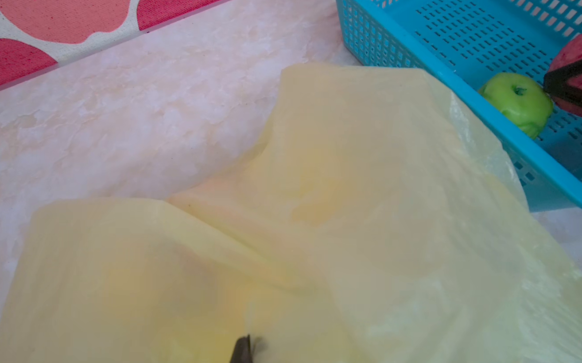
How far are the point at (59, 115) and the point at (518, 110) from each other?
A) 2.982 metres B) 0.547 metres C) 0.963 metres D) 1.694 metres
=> B
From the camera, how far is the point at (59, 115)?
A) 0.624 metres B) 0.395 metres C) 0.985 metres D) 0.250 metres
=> B
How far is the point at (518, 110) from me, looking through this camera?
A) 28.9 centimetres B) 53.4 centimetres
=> A
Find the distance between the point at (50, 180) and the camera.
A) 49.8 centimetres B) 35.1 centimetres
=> B
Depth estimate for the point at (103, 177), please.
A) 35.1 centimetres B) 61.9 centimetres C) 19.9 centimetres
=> A
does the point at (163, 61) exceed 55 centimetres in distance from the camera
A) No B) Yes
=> A
